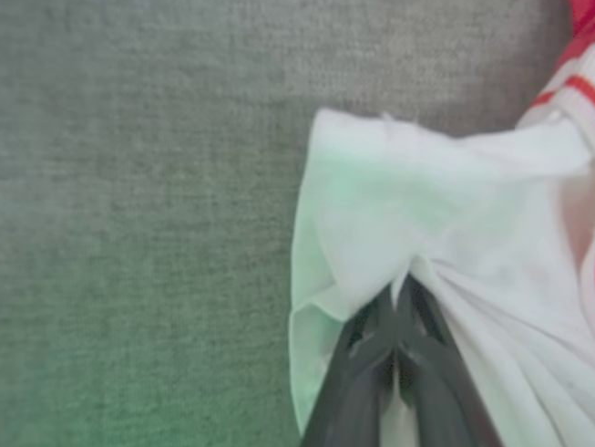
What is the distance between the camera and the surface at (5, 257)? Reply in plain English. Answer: About 0.101 meters.
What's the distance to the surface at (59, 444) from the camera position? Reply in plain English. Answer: Estimated at 0.105 meters.
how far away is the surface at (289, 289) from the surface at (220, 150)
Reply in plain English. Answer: Around 0.033 meters, point to point.
